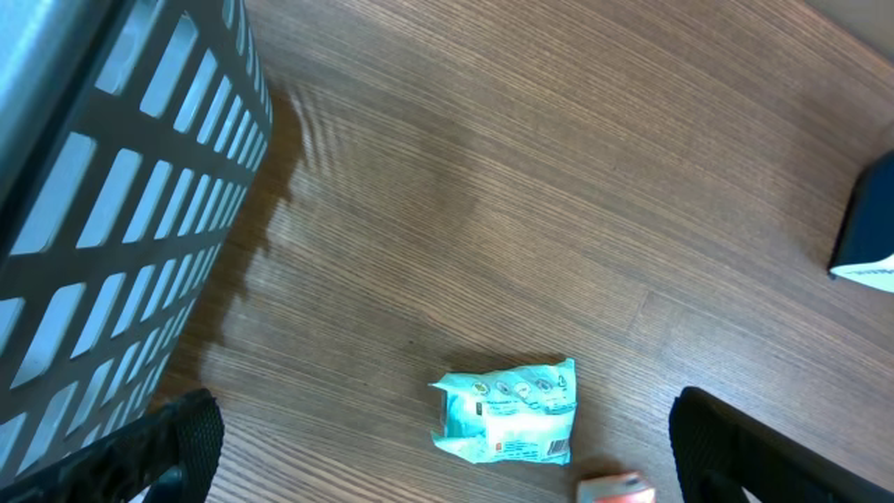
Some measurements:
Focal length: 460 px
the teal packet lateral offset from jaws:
right: 4.1 centimeters
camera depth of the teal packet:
31.4 centimeters
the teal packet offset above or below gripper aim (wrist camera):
down: 16.9 centimeters
